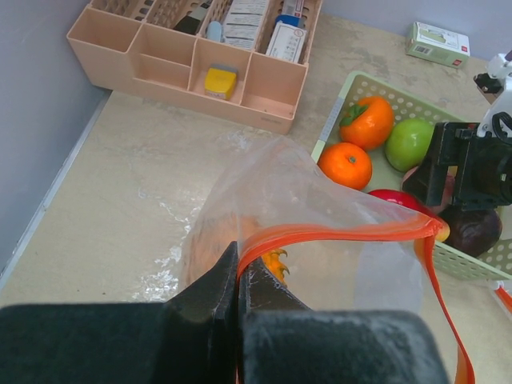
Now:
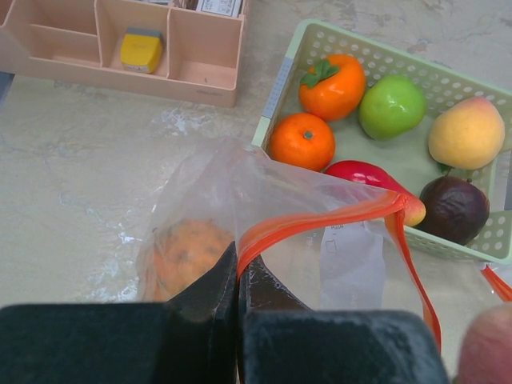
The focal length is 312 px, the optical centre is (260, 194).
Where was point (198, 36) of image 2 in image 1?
[267, 75]
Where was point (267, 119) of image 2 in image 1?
[323, 142]
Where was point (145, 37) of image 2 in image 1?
[225, 71]
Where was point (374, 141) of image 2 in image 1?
[402, 174]
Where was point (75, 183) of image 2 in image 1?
[152, 181]
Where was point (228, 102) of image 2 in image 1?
[284, 129]
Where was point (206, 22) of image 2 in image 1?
[278, 65]
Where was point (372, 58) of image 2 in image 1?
[404, 106]
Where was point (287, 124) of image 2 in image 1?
[335, 149]
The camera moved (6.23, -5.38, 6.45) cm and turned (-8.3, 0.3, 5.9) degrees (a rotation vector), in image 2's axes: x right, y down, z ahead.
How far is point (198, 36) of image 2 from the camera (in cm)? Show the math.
In image 1: (267, 75)
Lens distortion: small
Corrected for the turn = (267, 75) rotated by (8.3, -0.3, -5.9) degrees = (250, 20)
Disparity in x = 250 - 198 = 52 px
Pixels from centre = 250 - 260 = -10 px
Depth = (focal length * move right - pixels from centre * move ahead) / disparity = (312 * 6.23 - (-10) * 6.45) / 52 = (1943.76 - (-64.5)) / 52 = 2008.26 / 52 = 38.6 cm
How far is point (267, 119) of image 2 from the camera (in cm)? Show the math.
In image 1: (323, 142)
Lens distortion: small
Corrected for the turn = (323, 142) rotated by (8.3, -0.3, -5.9) degrees = (315, 88)
Disparity in x = 315 - 267 = 48 px
Pixels from centre = 315 - 260 = 55 px
Depth = (focal length * move right - pixels from centre * move ahead) / disparity = (312 * 6.23 - 55 * 6.45) / 48 = (1943.76 - 354.75) / 48 = 1589.01 / 48 = 33.1 cm
